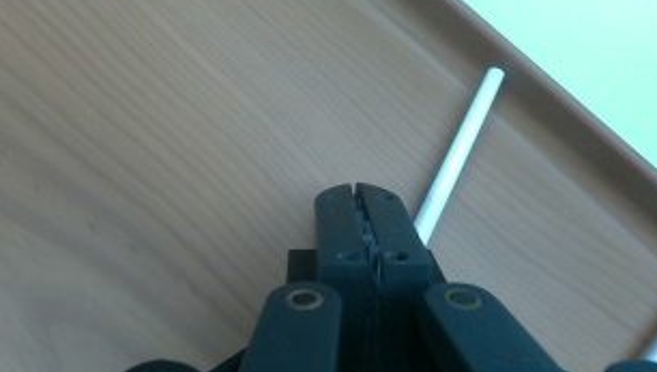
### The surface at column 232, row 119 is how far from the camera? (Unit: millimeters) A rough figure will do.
118

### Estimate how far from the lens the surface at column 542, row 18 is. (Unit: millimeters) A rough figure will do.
129

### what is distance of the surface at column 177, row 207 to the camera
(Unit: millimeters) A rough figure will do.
114

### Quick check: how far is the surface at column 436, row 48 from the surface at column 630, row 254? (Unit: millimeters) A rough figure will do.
69

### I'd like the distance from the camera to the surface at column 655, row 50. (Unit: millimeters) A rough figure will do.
128

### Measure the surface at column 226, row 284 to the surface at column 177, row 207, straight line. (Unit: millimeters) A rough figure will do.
23

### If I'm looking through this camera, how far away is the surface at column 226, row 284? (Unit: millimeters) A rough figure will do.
111

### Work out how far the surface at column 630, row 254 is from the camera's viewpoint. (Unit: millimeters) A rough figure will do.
115

